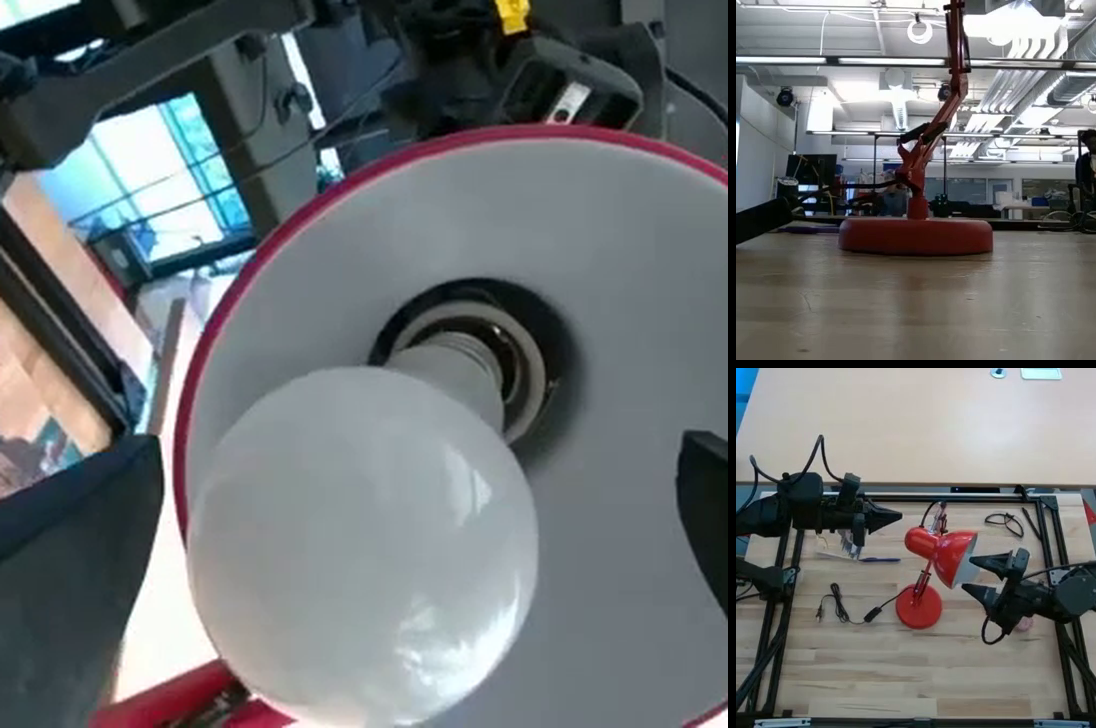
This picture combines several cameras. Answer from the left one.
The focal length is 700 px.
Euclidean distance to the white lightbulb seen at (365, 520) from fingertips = 2.5 cm
